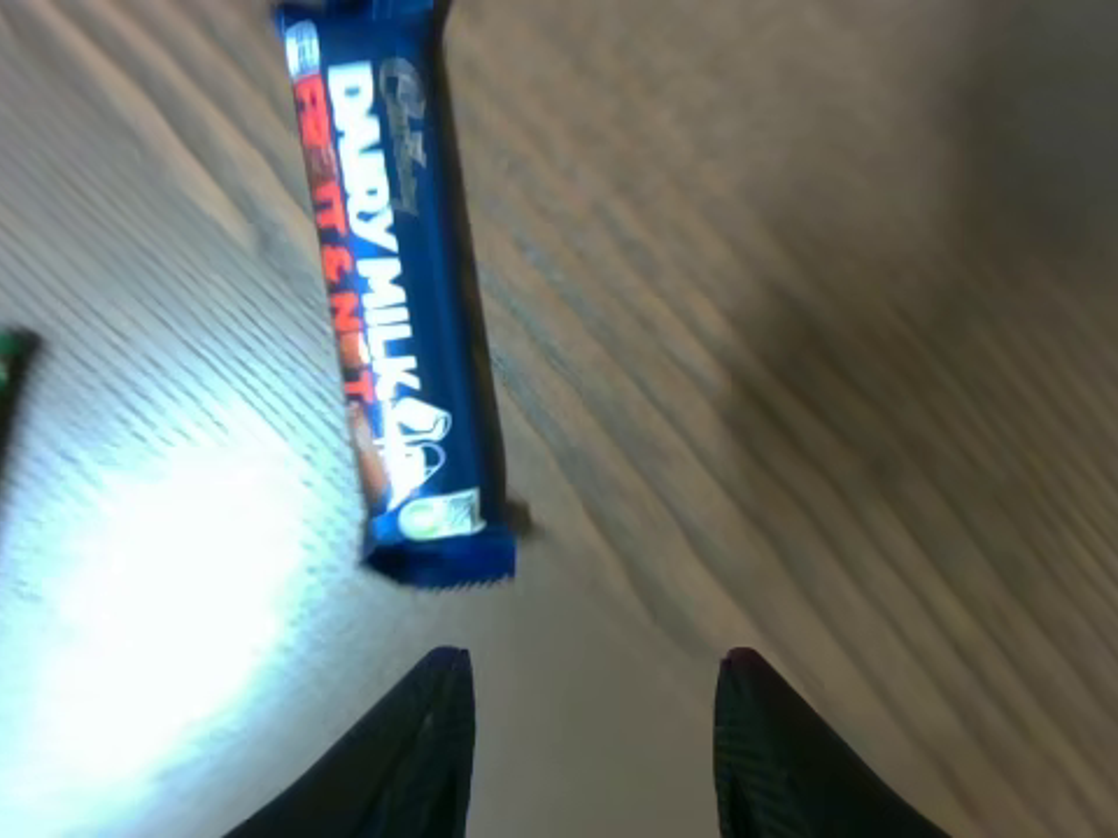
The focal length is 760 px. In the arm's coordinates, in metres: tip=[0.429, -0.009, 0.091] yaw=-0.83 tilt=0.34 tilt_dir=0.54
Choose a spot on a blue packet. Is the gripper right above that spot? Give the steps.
Blue packet: at (362, 45)
Where the gripper would land: (554, 502)
Gap right in the image ≈ -0.045 m
Gap up in the image ≈ 0.108 m
Image right, in the arm's axes = (cos(yaw), sin(yaw)) = (cos(-0.83), sin(-0.83)) = (0.675, -0.738)
Image up, in the arm's axes = (-sin(yaw), cos(yaw)) = (0.738, 0.675)
Move = gap right × image right + gap up × image up = -0.045 × (0.675, -0.738) + 0.108 × (0.738, 0.675) = (0.049, 0.106) m
Goal = tip + move = (0.429, -0.009) + (0.049, 0.106) = (0.478, 0.097) m
Distance to move = √(0.049² + 0.106²) = 0.117 m
Lined up (within 0.02 m)? 0.117 ≥ 0.02, so no
